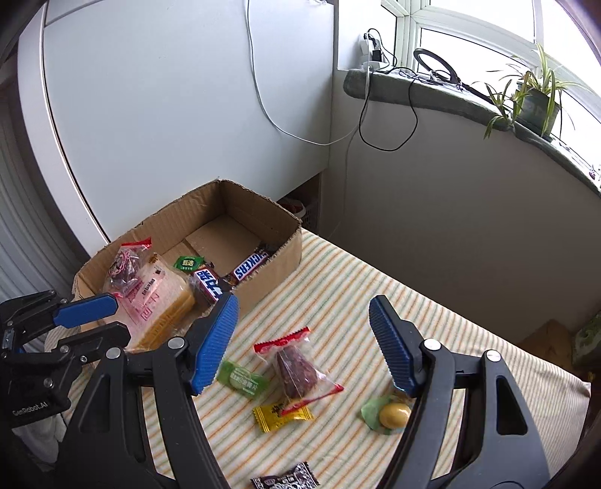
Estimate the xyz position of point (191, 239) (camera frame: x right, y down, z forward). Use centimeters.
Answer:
(-15.6, 0.2, 30.3)

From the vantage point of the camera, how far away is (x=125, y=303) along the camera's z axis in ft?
0.586

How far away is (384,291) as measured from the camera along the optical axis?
25.0 cm

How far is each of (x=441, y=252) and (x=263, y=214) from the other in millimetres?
542

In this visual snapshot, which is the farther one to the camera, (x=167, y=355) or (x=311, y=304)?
(x=311, y=304)

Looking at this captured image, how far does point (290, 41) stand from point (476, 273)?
2.479 ft

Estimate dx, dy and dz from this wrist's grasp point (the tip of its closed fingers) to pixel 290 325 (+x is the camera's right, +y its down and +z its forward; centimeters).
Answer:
(-1.2, 5.2, 9.4)

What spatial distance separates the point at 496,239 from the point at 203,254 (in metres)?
0.649

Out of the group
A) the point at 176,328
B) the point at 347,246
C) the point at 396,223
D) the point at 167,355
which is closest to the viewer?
the point at 167,355

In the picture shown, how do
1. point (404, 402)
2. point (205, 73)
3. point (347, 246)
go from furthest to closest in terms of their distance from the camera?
point (347, 246)
point (205, 73)
point (404, 402)

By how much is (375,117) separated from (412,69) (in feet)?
2.554

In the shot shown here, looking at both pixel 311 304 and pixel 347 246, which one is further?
pixel 347 246

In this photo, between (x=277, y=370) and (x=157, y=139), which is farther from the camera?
(x=157, y=139)

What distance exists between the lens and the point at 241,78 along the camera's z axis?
33.0 cm

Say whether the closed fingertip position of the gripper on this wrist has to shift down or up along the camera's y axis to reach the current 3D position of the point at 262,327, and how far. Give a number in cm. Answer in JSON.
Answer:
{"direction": "down", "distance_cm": 5.5}

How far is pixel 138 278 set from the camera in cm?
20.4

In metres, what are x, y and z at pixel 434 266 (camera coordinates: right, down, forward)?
(0.403, 0.089, 0.620)

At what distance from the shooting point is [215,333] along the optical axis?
82mm

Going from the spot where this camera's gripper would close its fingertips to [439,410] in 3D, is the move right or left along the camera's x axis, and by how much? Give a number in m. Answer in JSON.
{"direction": "right", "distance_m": 0.036}

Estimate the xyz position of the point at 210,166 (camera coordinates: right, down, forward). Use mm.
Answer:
(-165, -128, 380)

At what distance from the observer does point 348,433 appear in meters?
0.144

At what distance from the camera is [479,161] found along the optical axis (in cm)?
39.1

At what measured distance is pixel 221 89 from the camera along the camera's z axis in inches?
12.39

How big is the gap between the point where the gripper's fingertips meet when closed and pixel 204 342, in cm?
6.7

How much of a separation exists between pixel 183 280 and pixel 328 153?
0.591 m

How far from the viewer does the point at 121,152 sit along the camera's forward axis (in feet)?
0.769

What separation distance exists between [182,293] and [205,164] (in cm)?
25.4
